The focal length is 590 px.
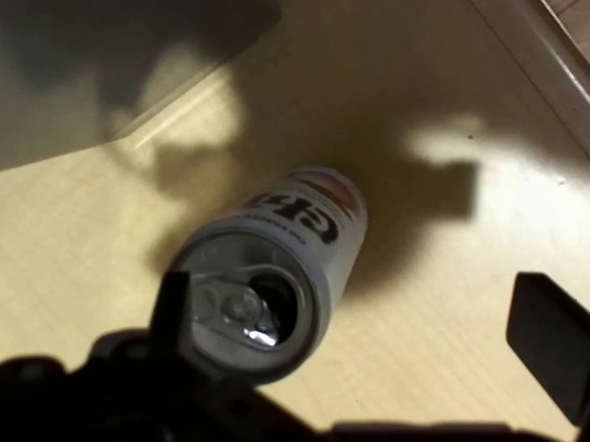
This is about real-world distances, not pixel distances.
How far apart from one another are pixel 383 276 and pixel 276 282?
0.491 feet

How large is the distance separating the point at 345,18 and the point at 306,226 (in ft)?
0.48

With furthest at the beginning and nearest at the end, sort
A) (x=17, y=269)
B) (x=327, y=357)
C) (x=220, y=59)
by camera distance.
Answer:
(x=17, y=269) > (x=327, y=357) > (x=220, y=59)

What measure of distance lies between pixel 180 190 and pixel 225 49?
0.307 ft

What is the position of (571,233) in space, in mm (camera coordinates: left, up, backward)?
(-134, -6, -304)

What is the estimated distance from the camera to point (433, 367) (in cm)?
33.1

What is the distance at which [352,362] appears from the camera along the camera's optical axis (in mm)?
339

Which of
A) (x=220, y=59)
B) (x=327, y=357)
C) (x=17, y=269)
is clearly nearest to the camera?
(x=220, y=59)

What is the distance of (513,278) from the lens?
0.31 m

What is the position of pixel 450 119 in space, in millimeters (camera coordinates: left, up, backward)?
(-77, 50, -303)

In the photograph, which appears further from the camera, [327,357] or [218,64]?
[327,357]

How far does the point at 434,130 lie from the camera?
0.31 metres

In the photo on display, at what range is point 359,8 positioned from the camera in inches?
11.85

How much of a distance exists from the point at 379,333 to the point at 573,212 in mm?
115

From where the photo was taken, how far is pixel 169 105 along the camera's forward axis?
329mm

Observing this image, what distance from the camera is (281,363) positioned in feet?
0.63

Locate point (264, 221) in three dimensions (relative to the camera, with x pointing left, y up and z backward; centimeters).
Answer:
(1.0, 0.0, -18.7)

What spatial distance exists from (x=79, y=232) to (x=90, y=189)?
0.03 meters

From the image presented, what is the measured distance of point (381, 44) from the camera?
0.992ft

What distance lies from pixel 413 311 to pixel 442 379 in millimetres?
41

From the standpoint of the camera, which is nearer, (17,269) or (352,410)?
(352,410)

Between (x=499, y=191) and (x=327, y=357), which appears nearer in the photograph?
(x=499, y=191)

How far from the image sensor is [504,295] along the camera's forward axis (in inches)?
12.44
